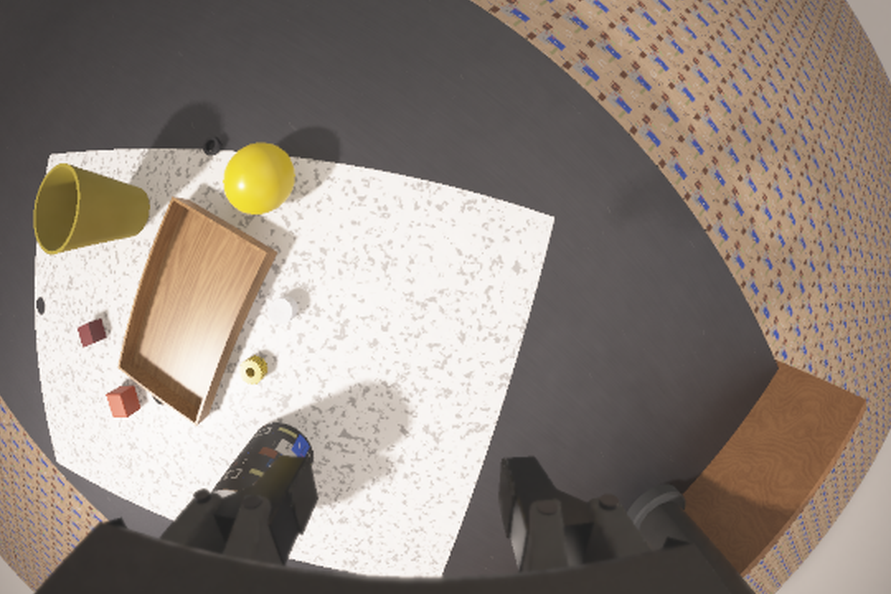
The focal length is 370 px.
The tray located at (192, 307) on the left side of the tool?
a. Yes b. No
a. Yes
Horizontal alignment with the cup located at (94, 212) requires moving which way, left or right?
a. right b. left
b. left
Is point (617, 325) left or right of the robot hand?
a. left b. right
b. right
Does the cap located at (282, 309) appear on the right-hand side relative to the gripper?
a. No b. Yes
a. No
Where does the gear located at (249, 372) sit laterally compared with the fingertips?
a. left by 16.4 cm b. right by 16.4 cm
a. left by 16.4 cm
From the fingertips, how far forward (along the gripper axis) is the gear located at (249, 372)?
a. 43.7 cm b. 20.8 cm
b. 20.8 cm
